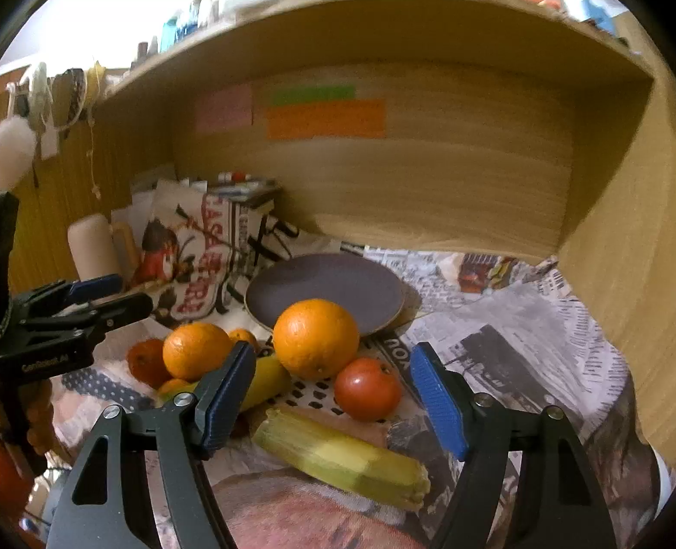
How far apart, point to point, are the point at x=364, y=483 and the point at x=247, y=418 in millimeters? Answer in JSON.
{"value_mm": 109}
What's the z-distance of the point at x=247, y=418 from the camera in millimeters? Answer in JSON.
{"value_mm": 179}
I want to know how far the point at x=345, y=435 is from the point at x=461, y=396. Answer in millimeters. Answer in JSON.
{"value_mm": 103}
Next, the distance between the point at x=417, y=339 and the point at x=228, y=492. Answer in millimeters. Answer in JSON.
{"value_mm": 228}
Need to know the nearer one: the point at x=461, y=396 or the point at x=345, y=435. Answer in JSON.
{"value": "point at x=461, y=396"}
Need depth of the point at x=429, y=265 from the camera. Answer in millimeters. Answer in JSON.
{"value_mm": 421}
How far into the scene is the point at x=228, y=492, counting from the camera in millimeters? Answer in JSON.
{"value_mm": 118}
